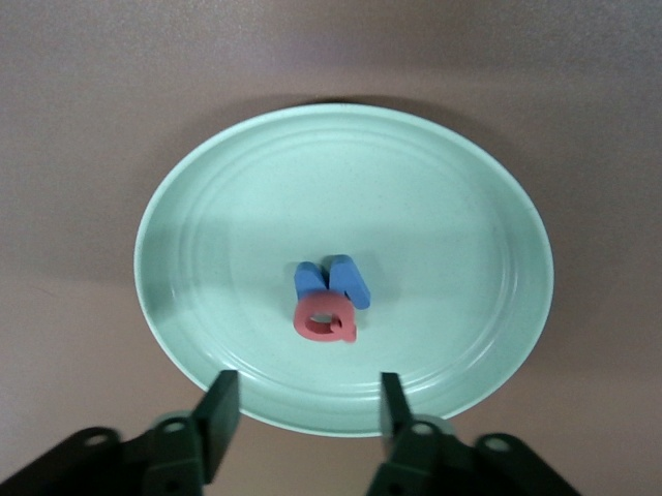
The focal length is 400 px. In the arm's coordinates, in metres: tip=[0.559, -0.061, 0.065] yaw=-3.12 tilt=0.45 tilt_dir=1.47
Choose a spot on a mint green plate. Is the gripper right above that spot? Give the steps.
Mint green plate: pixel (380, 186)
Going straight down, the gripper lands at: (322, 297)
Error right in the image ≈ 0.030 m
Error up in the image ≈ 0.069 m
Image right, in the arm's axes = (cos(yaw), sin(yaw)) = (cos(-3.12), sin(-3.12)) = (-1.000, -0.022)
Image up, in the arm's axes = (-sin(yaw), cos(yaw)) = (0.022, -1.000)
Move = error right × image right + error up × image up = 0.030 × (-1.000, -0.022) + 0.069 × (0.022, -1.000) = (-0.028, -0.070) m
New position = tip + move = (0.559, -0.061) + (-0.028, -0.070) = (0.531, -0.131) m
Length of the move = √((-0.028)² + (-0.070)²) = 0.075 m
Lined up (within 0.02 m)? 0.075 ≥ 0.02, so no
